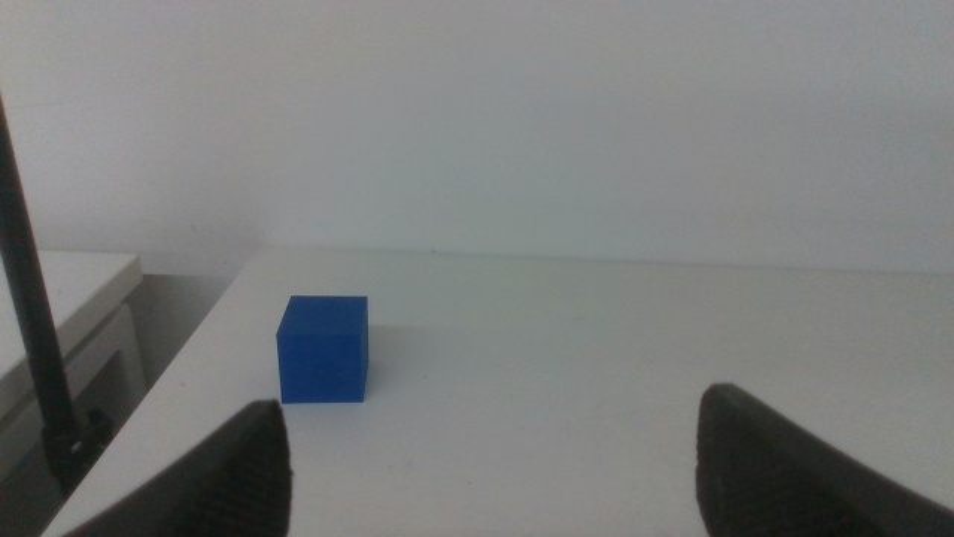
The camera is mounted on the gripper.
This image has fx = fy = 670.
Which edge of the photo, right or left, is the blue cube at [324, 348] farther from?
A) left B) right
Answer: B
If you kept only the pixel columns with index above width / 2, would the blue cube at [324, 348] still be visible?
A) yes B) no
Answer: B
